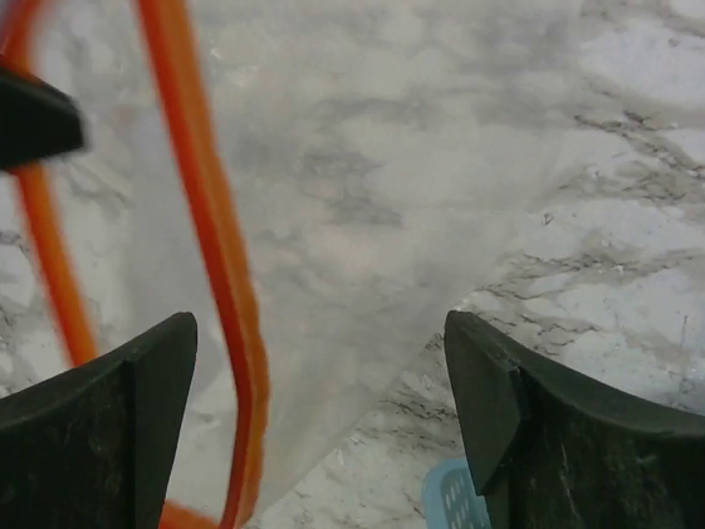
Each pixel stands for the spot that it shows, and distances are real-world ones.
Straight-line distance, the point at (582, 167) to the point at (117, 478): 350 millimetres.
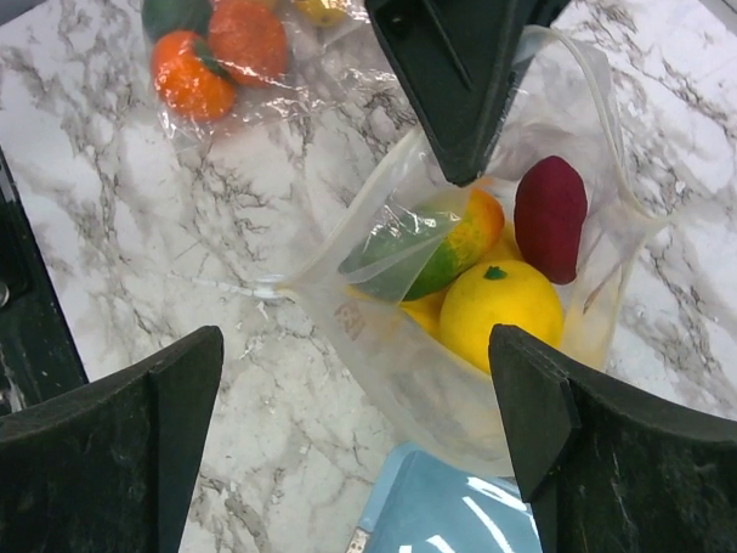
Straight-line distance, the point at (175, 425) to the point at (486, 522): 333 millimetres.
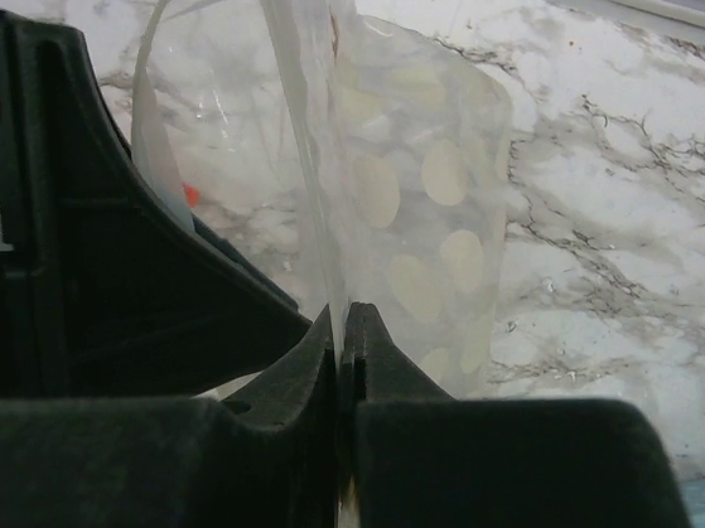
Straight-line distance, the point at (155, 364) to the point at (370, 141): 293 millimetres.
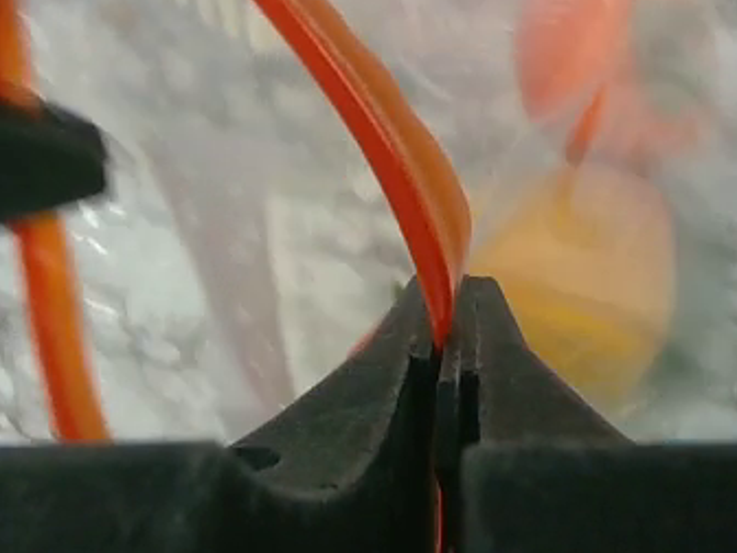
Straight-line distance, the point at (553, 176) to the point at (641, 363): 104 millimetres.
